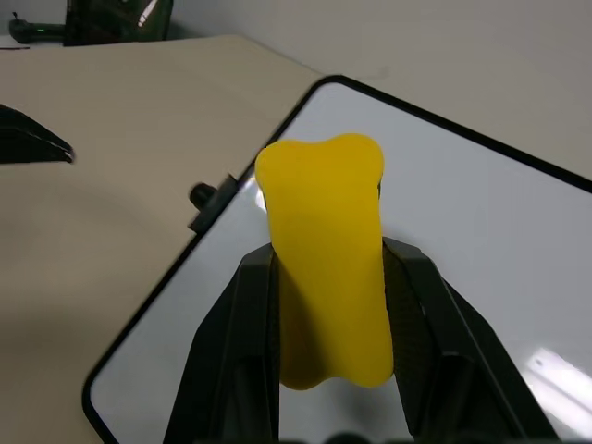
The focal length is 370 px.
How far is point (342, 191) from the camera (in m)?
0.096
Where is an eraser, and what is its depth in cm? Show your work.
Location: (326, 251)
Edges: (318, 141), (329, 378)
Apparent size = √((329 - 318)² + (378 - 141)²) = 237 px
Physical size ≈ 6.2 cm
Depth = focal length × physical size / apparent size = 370 × 6.2 / 237 = 9.7 cm
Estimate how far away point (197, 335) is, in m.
0.067
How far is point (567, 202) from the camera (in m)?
0.124
